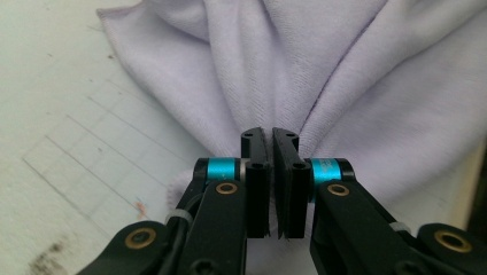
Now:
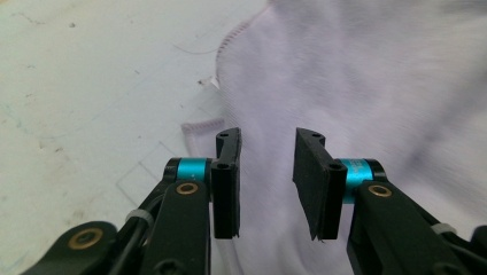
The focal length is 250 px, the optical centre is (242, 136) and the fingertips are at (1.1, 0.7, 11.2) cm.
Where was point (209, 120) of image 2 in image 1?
[116, 90]
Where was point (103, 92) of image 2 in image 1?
[16, 77]
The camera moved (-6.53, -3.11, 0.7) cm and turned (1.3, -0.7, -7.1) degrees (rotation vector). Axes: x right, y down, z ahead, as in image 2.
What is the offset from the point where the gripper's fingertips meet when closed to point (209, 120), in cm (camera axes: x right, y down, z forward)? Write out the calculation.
Match in image 1: (116, 90)
Lens distortion: small
With the camera's turn undone = (116, 90) rotated by (-1.3, 0.7, 7.1) degrees = (127, 81)
Disparity in x = 127 − 209 = -82 px
Pixels from centre = 127 − 242 = -115 px
Depth = (focal length × move right − pixels from centre × move ahead) / disparity = (250 × (-6.53) − (-115) × 0.7) / (-82) = (-1632.5 − (-80.5)) / (-82) = -1552 / (-82) = 18.9 cm
Right of the camera = (x − centre x) × depth / focal length = (209 − 242) × 18.9 / 250 = -2.5 cm
Down from the camera = (y − centre y) × depth / focal length = (120 − 136) × 18.9 / 250 = -1.2 cm
Offset = (right, down, depth) − fingertips = (-2.5, -1.2, 18.9) − (1.1, 0.7, 11.2) = (-3.6, -1.9, 7.7) cm
Between the fingers? no
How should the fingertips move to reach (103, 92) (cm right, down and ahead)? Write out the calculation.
Match in image 1: (16, 77)
Lens distortion: small
With the camera's turn undone = (16, 77) rotated by (-1.3, 0.7, 7.1) degrees = (31, 57)
Disparity in x = 31 − 103 = -72 px
Pixels from centre = 31 − 242 = -211 px
Depth = (focal length × move right − pixels from centre × move ahead) / disparity = (250 × (-6.53) − (-211) × 0.7) / (-72) = (-1632.5 − (-147.7)) / (-72) = -1484.8 / (-72) = 20.6 cm
Right of the camera = (x − centre x) × depth / focal length = (103 − 242) × 20.6 / 250 = -11.5 cm
Down from the camera = (y − centre y) × depth / focal length = (92 − 136) × 20.6 / 250 = -3.6 cm
Offset = (right, down, depth) − fingertips = (-11.5, -3.6, 20.6) − (1.1, 0.7, 11.2) = (-12.6, -4.3, 9.4) cm
Between the fingers? no
